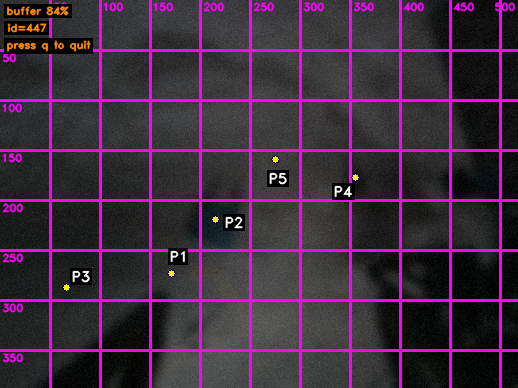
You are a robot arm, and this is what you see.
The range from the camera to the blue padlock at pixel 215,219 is 20 centimetres.
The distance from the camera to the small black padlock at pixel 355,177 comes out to 30 centimetres.
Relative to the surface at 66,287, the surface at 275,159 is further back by 9 centimetres.
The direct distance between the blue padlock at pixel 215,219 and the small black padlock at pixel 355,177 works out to 21 centimetres.
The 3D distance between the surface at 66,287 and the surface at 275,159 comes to 21 centimetres.
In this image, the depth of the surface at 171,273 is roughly 19 centimetres.
